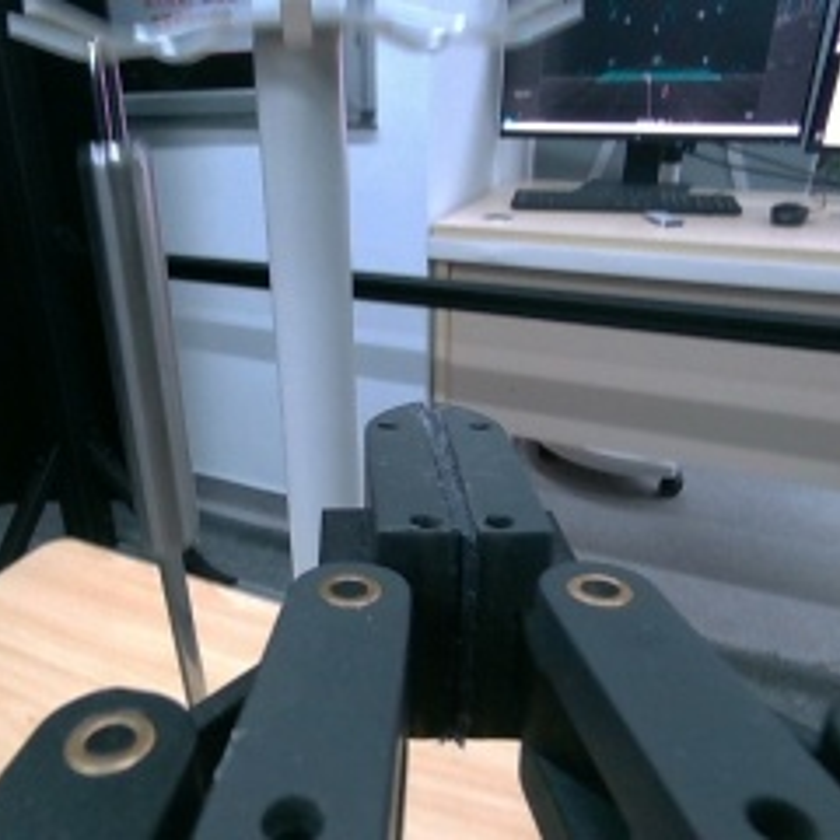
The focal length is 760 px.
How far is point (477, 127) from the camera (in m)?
1.578
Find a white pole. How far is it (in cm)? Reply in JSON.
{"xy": [299, 68], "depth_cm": 15.2}
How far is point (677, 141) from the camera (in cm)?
154.6
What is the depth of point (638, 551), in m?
1.697
